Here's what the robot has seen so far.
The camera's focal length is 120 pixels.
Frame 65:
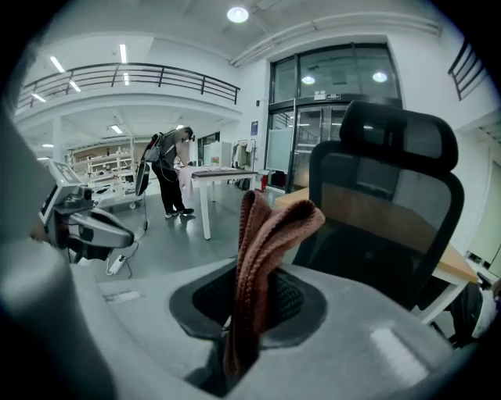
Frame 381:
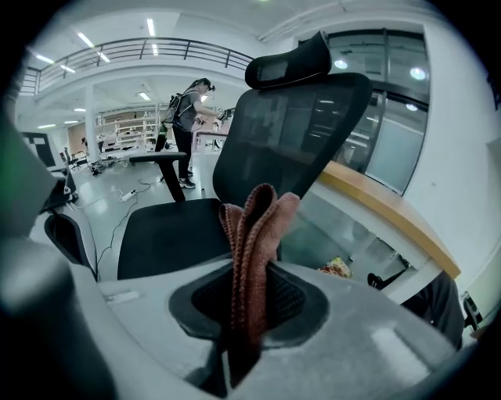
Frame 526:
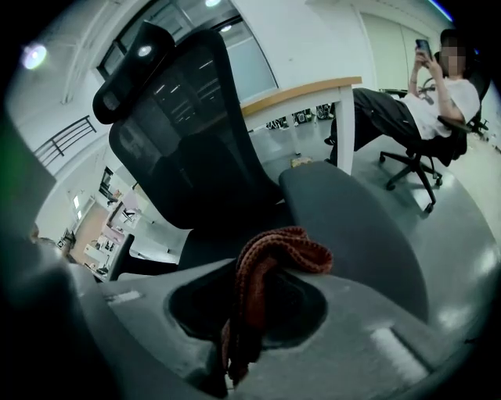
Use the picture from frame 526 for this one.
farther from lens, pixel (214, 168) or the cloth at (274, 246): Pixel (214, 168).
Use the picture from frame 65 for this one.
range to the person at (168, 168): 130 cm.
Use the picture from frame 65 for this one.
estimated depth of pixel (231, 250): 119 cm.
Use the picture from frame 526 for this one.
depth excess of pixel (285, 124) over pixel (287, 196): 182 cm.
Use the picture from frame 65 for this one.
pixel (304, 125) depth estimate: 257 cm.
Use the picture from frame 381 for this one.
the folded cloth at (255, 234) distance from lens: 9 cm.
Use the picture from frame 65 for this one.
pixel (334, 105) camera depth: 192 cm.
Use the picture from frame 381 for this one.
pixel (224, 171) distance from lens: 48 cm.
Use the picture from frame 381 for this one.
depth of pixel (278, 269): 8 cm.
